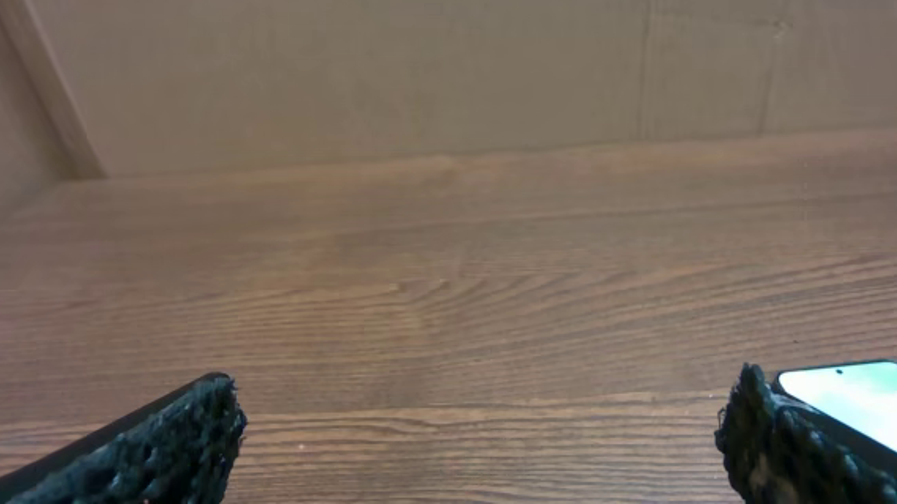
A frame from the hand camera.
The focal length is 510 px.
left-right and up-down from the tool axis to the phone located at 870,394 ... 0.203 metres right, 0.130 metres down
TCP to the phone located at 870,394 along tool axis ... 0.133 metres
